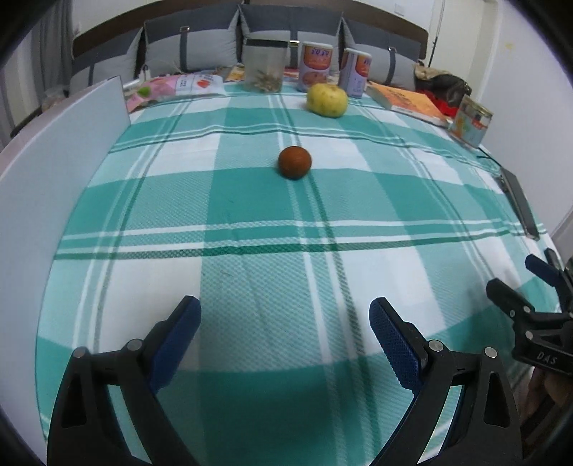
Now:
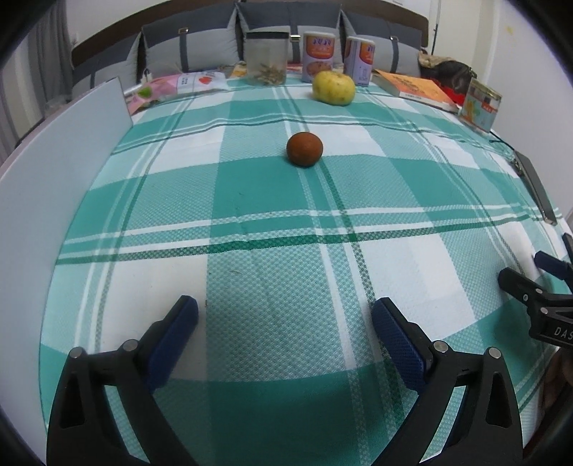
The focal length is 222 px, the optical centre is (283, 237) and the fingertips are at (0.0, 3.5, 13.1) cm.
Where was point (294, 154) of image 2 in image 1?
[284, 167]
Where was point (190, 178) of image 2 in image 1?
[186, 184]
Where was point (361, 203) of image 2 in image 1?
[344, 216]
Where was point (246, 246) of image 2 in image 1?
[237, 251]
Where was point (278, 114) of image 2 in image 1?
[272, 124]
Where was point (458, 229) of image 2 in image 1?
[435, 243]
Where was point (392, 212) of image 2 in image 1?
[372, 225]
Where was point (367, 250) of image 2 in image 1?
[347, 259]
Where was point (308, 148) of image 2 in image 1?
[298, 162]
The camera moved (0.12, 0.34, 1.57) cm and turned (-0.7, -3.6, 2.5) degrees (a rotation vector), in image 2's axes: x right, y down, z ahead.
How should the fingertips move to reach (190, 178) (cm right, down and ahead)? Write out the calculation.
Match in image 1: (186, 184)
Lens distortion: too large to triangulate
Depth: about 18.0 cm
Right of the camera: about -8.3 cm
Down from the camera: about -5.2 cm
From the fingertips = (right, down, depth) - fingertips = (-8.3, -5.2, 18.0) - (0.0, 3.5, 13.1) = (-8.3, -8.7, 4.9) cm
If I closed now, would that point be between the fingertips? no
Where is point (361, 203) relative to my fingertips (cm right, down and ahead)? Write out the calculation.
Match in image 1: (344, 216)
Lens distortion: small
With the camera's turn undone = (344, 216) rotated by (0.7, 3.6, -2.5) degrees = (358, 210)
Parallax in y = 210 - 203 = 7 px, too small to triangulate
Depth: about 16.1 cm
Right of the camera: about 6.0 cm
Down from the camera: about -2.6 cm
From the fingertips = (right, down, depth) - fingertips = (6.0, -2.6, 16.1) - (0.0, 3.5, 13.1) = (6.0, -6.1, 3.0) cm
If I closed now, would that point be between the fingertips? no
